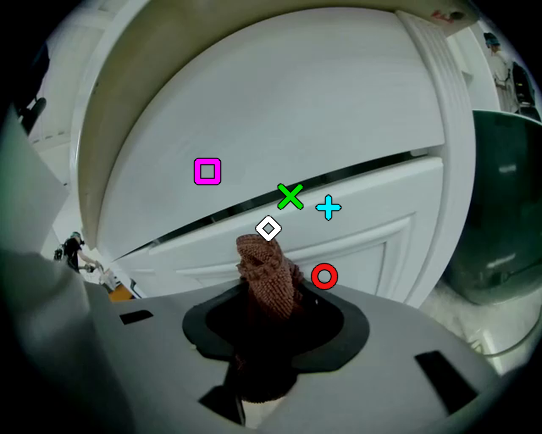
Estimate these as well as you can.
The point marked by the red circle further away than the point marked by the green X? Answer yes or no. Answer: yes
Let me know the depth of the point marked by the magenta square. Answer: 0.065 meters
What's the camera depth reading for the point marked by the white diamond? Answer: 0.075 meters
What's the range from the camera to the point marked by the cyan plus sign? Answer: 0.065 meters
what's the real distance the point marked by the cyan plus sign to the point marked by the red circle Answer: 0.065 meters
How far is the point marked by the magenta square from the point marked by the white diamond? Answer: 0.047 meters
